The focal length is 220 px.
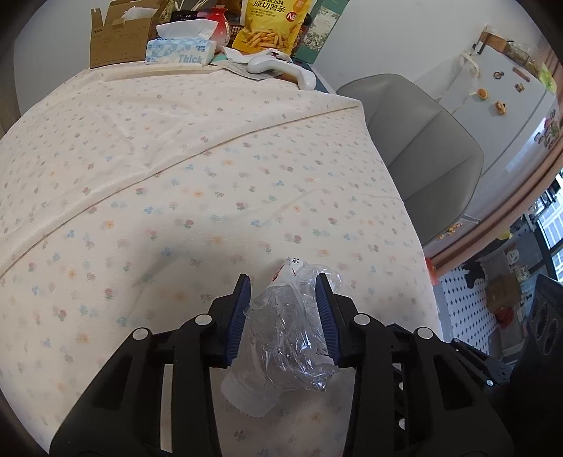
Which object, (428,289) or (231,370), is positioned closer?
(231,370)

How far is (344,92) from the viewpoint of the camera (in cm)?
49.8

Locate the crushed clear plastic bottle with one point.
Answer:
(281, 337)

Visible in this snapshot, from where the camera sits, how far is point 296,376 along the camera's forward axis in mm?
103

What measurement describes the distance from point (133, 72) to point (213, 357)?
0.428 meters

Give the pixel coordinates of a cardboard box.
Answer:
(119, 38)

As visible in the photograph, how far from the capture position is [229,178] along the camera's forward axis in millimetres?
190

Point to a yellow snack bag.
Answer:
(274,25)

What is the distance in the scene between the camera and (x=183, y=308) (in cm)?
11.9

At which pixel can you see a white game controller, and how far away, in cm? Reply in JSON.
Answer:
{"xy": [277, 66], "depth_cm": 37.0}

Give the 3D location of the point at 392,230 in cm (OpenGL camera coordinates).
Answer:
(13.1, -0.7, -23.1)

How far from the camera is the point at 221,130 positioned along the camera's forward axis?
0.690 feet

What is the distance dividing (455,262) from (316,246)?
143.6 cm

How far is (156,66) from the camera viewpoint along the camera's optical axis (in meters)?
0.252

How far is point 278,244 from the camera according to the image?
0.555 ft

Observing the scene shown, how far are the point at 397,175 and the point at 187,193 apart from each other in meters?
0.544

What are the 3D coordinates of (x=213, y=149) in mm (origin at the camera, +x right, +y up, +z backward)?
(-69, 78, -204)

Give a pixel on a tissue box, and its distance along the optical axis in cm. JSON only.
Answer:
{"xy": [181, 52], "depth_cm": 28.1}

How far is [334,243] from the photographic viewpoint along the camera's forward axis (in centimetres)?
19.0

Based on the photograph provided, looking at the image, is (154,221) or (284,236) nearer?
(154,221)

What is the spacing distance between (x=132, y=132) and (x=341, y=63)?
2.945 feet

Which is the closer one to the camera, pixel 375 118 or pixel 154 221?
pixel 154 221
